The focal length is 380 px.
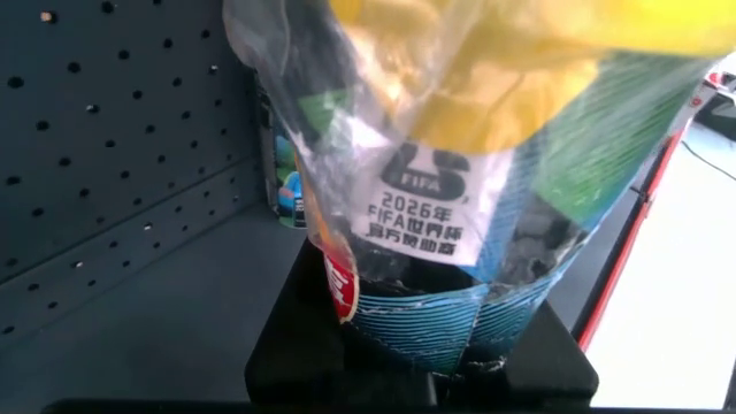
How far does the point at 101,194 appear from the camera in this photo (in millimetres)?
241

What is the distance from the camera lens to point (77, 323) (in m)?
0.259

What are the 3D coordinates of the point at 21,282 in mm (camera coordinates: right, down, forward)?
(-215, 44, 231)

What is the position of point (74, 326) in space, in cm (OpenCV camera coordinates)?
(-20.4, 7.9, 25.7)

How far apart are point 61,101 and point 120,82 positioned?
30mm

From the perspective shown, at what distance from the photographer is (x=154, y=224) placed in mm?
284

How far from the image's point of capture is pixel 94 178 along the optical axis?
231mm

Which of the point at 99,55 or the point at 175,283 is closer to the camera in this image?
the point at 99,55

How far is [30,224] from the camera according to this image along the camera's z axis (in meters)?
0.218

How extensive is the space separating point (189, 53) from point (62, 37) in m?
0.064

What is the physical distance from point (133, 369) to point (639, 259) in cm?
49.1

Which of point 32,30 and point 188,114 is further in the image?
point 188,114

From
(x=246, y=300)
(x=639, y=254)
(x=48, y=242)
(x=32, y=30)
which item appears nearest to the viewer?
(x=32, y=30)

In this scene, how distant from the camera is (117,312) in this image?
0.270 metres

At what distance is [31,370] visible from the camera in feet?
0.771

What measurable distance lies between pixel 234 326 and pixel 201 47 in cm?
19.4

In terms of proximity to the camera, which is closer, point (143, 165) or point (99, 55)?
point (99, 55)

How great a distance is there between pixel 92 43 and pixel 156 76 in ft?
0.120

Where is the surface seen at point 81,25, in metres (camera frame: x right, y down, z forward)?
(-0.142, -0.092, 0.183)

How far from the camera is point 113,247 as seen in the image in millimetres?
267

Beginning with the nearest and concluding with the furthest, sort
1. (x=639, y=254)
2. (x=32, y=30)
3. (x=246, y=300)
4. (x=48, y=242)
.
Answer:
1. (x=32, y=30)
2. (x=48, y=242)
3. (x=246, y=300)
4. (x=639, y=254)

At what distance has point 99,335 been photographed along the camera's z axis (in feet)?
0.844

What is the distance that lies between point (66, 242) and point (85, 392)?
9.6 cm
